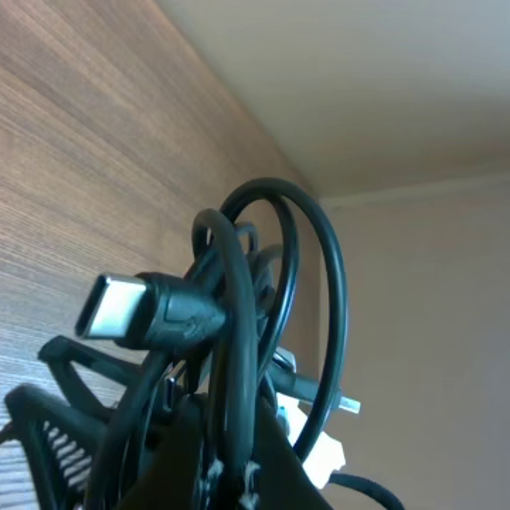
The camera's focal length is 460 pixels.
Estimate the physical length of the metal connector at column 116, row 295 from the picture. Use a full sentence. The estimated length of the metal connector at column 116, row 295 is 1.3 cm.
